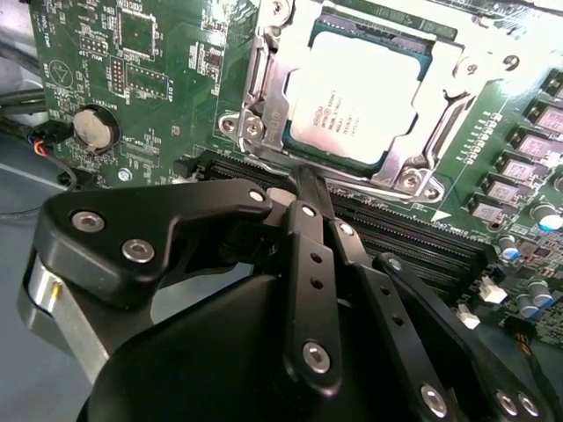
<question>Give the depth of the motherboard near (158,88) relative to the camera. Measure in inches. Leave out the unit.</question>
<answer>6.1</answer>
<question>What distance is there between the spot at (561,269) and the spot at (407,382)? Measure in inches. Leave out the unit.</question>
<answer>5.4</answer>
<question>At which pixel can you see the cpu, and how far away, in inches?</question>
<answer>(357,100), 5.2 inches</answer>
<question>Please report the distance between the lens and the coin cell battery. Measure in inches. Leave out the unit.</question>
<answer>6.7</answer>
